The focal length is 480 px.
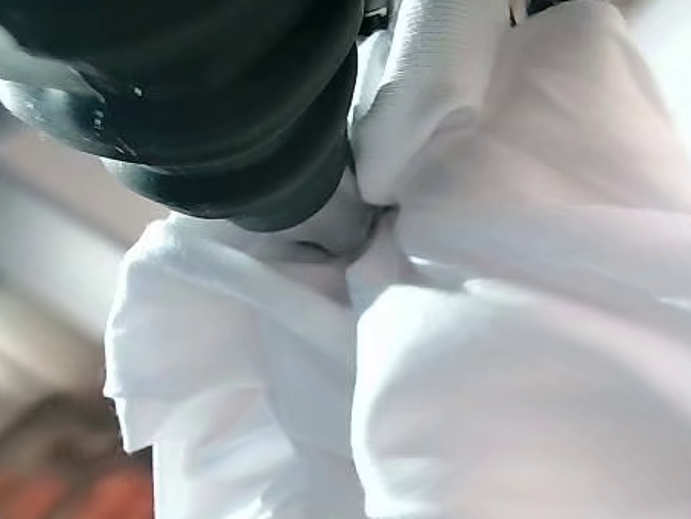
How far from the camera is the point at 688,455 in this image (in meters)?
0.074

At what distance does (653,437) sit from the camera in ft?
0.249

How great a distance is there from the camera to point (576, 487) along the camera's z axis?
0.077 meters

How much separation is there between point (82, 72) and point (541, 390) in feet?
0.260

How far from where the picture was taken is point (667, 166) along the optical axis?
0.091 metres

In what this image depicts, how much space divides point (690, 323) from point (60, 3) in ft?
0.313

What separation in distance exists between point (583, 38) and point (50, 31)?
90 mm

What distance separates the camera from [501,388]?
83mm

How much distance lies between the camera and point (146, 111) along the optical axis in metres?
0.054

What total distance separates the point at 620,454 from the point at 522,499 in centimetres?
1.8

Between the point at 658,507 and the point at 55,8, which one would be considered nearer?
the point at 55,8

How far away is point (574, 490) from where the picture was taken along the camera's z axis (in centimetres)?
7.6

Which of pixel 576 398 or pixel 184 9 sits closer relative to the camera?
pixel 184 9

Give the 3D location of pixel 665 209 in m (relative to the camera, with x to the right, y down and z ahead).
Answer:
(0.060, -0.009, 0.087)

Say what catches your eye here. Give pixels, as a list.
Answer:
- cloth [547,376]

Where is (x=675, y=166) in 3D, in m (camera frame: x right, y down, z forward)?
(0.065, -0.018, 0.092)

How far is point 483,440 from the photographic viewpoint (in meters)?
0.081
